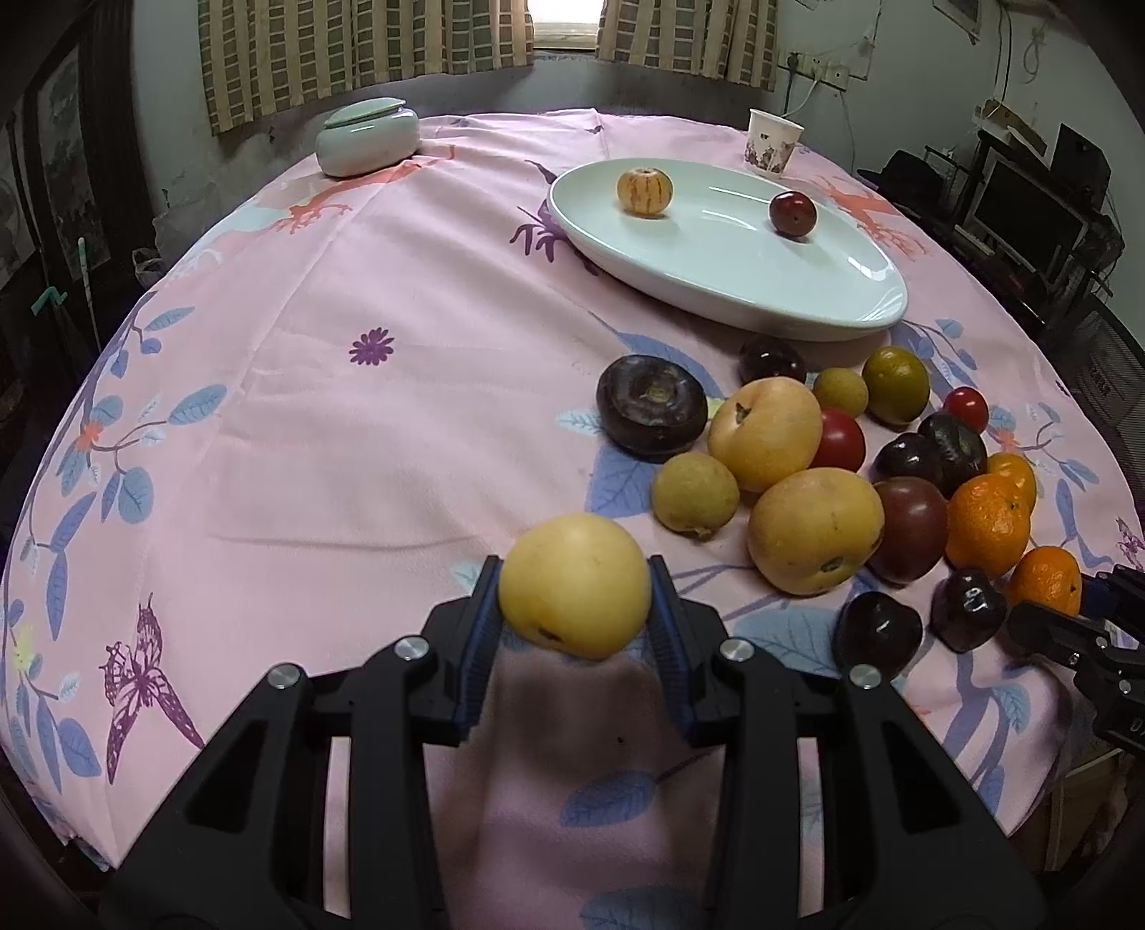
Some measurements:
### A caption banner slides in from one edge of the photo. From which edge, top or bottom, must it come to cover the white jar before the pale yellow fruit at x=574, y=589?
top

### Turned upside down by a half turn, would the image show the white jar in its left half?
no

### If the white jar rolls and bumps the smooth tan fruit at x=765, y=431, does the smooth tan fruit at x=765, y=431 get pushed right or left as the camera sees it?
right

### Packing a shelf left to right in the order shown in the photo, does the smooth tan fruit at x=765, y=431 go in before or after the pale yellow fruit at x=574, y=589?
after

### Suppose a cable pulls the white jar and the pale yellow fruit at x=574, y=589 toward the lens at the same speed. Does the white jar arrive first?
no

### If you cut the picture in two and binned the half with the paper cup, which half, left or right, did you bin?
right

